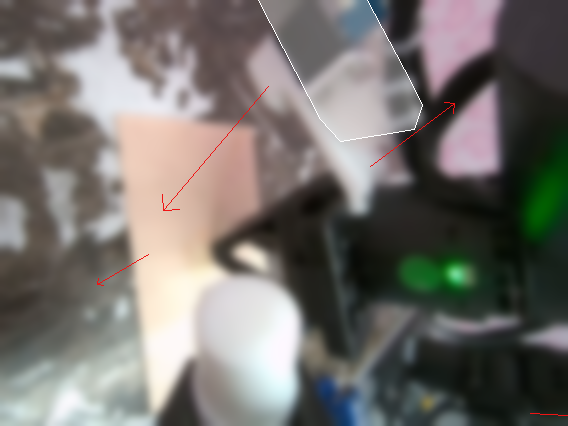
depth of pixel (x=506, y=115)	81 millimeters
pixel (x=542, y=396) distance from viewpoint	339 millimeters
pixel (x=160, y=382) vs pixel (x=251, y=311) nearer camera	Pixel (x=251, y=311)
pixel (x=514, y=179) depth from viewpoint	97 millimeters
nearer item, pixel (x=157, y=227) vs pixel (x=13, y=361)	Pixel (x=13, y=361)
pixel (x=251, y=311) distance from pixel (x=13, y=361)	130 millimeters
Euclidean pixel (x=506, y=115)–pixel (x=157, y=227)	164 millimeters
